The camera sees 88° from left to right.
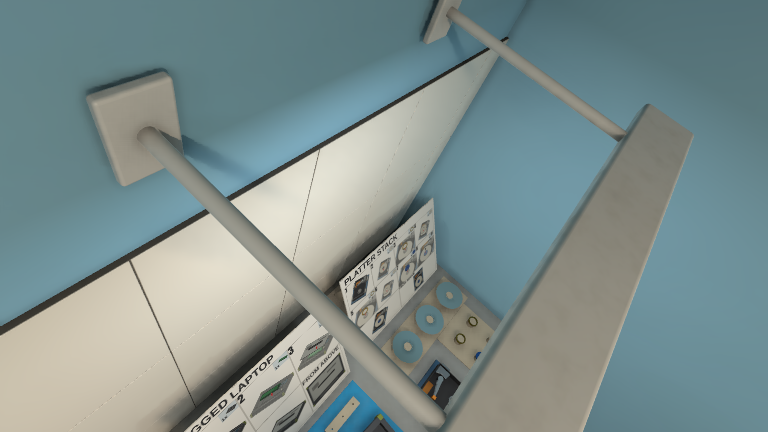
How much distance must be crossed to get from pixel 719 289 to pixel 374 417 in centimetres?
87.2

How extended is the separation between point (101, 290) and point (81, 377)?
0.16 m

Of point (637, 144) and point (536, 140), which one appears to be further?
point (536, 140)

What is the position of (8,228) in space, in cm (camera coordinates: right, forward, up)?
(-24.7, 26.1, -0.8)

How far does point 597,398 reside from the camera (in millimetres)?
1285

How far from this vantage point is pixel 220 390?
996 millimetres

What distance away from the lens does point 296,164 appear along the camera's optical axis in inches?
19.61

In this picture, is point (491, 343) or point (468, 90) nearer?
point (491, 343)

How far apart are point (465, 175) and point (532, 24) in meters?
0.43

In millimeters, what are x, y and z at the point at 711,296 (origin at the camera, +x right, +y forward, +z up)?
(732, 886, -180)

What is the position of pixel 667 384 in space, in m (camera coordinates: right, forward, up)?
(0.776, 1.085, -0.461)

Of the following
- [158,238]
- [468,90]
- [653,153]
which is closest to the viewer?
[158,238]

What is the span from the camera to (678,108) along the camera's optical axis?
0.74 metres

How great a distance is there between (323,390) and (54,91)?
96.1 centimetres

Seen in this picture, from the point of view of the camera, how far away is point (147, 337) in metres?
0.51

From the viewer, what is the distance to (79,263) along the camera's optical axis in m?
0.33

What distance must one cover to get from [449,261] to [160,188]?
113.9 centimetres

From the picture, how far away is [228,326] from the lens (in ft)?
2.41

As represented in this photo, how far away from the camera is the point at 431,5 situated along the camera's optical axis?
1.645 feet

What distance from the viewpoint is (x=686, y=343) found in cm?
98.5

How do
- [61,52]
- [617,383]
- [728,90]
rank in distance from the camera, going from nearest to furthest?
[61,52]
[728,90]
[617,383]

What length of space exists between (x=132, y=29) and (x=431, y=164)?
0.97 m

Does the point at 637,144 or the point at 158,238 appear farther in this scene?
the point at 637,144
